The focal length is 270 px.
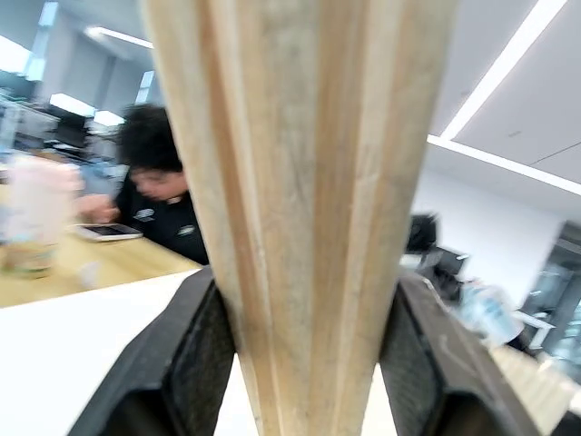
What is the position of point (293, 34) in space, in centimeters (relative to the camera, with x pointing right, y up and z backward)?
(-0.1, 2.8, -3.8)

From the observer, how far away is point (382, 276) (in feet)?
0.199

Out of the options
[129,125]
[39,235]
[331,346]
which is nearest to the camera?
[331,346]

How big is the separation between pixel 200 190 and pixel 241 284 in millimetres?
23

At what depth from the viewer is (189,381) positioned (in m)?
0.058

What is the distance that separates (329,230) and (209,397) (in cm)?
5.1

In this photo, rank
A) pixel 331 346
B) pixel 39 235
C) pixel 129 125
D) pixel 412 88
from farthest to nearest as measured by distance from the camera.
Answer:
pixel 129 125 > pixel 39 235 > pixel 331 346 > pixel 412 88

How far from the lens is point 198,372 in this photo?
62mm

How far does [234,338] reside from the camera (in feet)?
0.262

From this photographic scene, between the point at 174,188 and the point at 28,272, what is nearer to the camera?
the point at 28,272

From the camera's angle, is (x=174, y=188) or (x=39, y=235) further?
(x=174, y=188)

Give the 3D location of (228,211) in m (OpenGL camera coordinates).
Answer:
(-0.015, 0.006, -0.058)

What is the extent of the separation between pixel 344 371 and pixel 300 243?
0.043 metres

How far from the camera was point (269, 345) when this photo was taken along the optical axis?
0.242ft

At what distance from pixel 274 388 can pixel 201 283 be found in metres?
0.040

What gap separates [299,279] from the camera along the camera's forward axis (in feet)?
0.198

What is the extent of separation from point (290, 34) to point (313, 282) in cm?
4.4

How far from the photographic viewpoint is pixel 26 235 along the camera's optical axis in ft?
1.440

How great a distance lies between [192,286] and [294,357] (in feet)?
0.109

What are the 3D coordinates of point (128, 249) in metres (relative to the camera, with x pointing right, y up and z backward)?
(-0.460, -0.029, -0.745)

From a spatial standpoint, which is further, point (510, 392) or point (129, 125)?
point (129, 125)

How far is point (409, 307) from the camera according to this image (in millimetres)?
64

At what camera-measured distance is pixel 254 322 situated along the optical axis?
70mm
